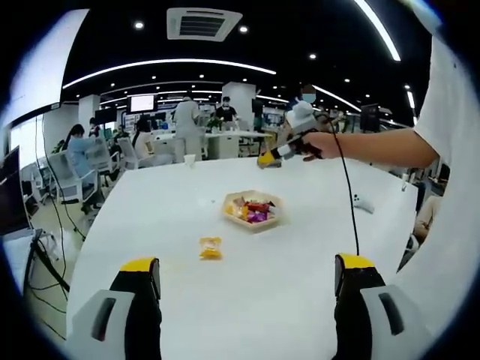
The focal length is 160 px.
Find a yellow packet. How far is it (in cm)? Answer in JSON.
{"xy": [211, 244], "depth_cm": 36.5}
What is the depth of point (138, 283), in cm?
6.3
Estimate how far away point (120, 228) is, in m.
0.380
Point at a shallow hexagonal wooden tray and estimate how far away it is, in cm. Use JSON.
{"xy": [250, 194], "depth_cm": 61.4}
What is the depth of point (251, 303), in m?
0.238
